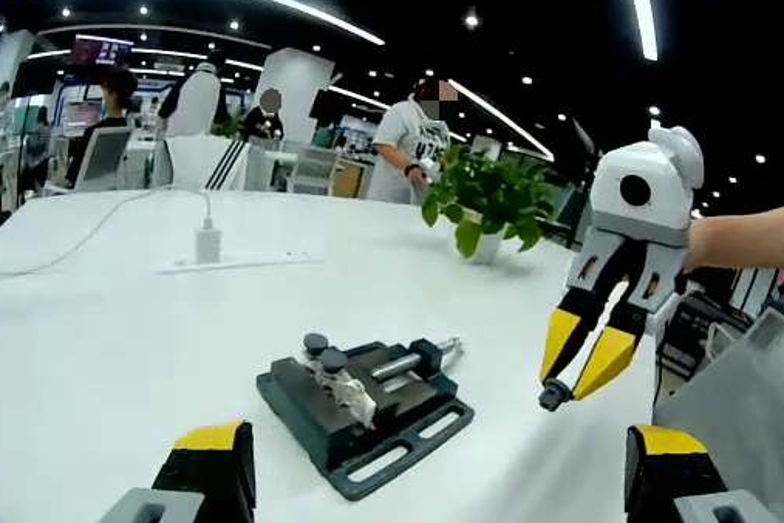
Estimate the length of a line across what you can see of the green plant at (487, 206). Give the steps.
Real size ~ 28.5 cm
Opposite edges: (429, 193), (539, 219)
Size in the image = sqrt((539 - 429)**2 + (219 - 193)**2) = 113 px
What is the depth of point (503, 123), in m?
5.358
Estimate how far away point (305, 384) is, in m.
0.206
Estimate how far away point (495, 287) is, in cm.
70.2
